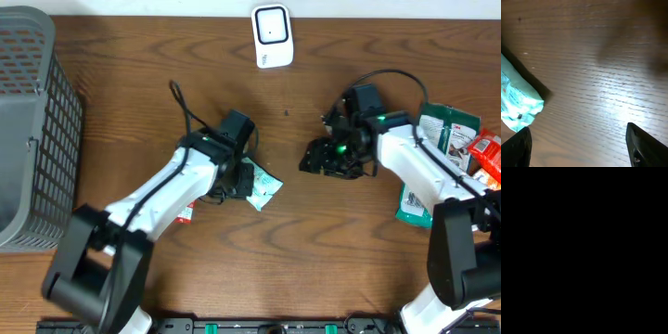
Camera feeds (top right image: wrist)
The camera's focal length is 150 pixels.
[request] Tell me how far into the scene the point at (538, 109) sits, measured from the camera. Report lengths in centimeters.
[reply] roughly 17.0 cm
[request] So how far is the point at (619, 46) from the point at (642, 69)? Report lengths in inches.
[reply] roughly 1.0 in
